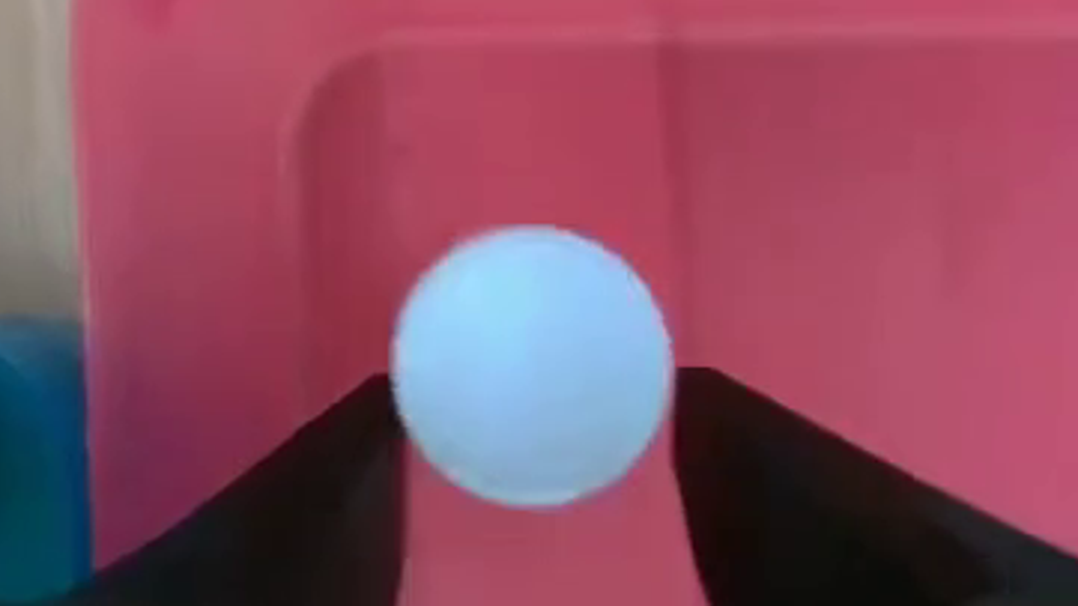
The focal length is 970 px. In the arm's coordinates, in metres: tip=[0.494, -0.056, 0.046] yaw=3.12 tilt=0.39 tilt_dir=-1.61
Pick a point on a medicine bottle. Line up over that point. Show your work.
Medicine bottle: pixel (530, 365)
Where the gripper would land: (533, 415)
Error right in the image ~ -0.002 m
Error up in the image ~ 0.008 m
Image right, in the arm's axes = (cos(yaw), sin(yaw)) = (cos(3.12), sin(3.12)) = (-1.000, 0.022)
Image up, in the arm's axes = (-sin(yaw), cos(yaw)) = (-0.022, -1.000)
Move = error right * image right + error up * image up = -0.002 * (-1.000, 0.022) + 0.008 * (-0.022, -1.000) = (0.002, -0.008) m
Goal = tip + move = (0.494, -0.056) + (0.002, -0.008) = (0.496, -0.064) m
Distance to move = sqrt(0.002**2 + (-0.008)**2) = 0.008 m
Lined up before the move (within 0.02 m)? 0.008 < 0.02, so yes
